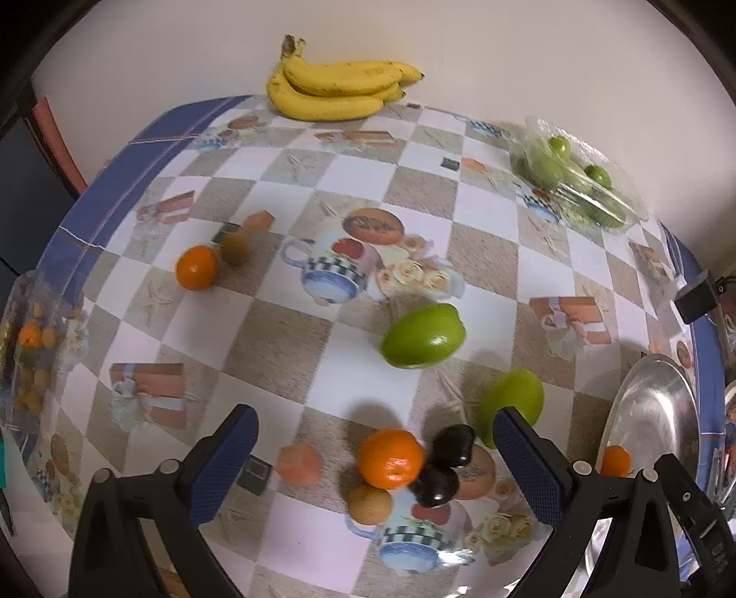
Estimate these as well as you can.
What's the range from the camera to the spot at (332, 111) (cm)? Roughly 28.9 cm.
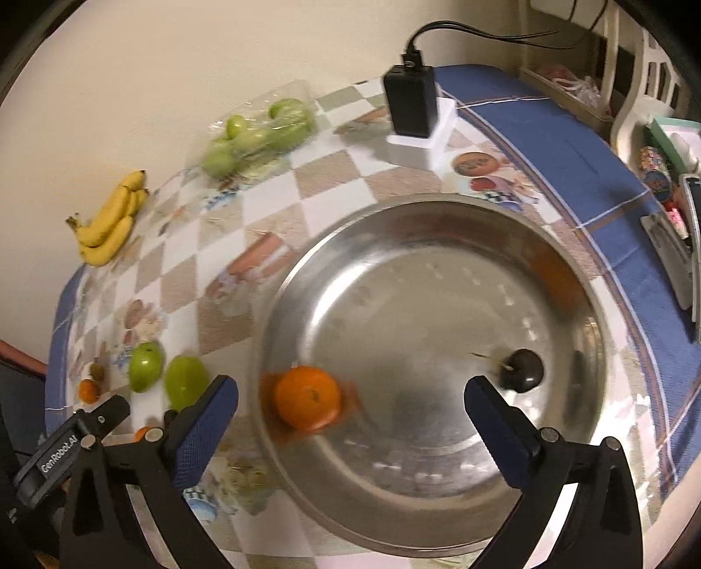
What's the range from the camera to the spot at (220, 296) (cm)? Roughly 23.7 cm.
